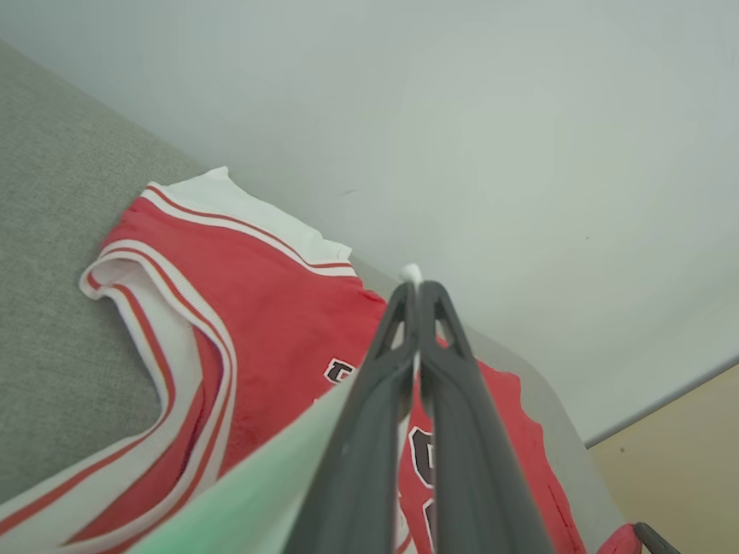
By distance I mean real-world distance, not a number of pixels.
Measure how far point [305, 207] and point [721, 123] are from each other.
624mm
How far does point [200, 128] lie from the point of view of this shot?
467mm
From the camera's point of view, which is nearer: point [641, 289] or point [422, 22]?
point [422, 22]
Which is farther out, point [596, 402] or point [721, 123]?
point [596, 402]
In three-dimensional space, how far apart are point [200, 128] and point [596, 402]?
1121mm
